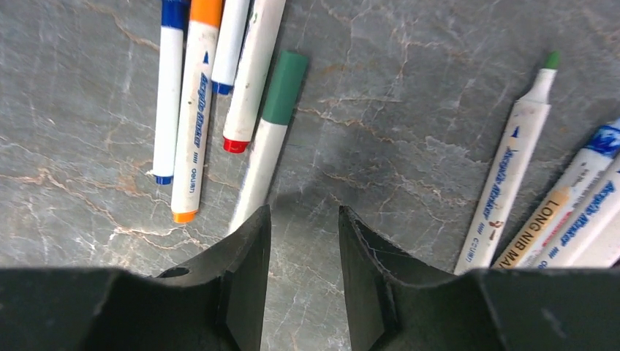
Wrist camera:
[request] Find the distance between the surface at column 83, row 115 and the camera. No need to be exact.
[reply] 6 in
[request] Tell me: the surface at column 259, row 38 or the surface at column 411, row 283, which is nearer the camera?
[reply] the surface at column 411, row 283
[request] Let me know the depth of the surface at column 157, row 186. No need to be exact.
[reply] 6 in
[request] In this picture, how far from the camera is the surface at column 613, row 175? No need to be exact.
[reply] 5 in
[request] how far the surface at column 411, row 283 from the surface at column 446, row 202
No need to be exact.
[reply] 4 in
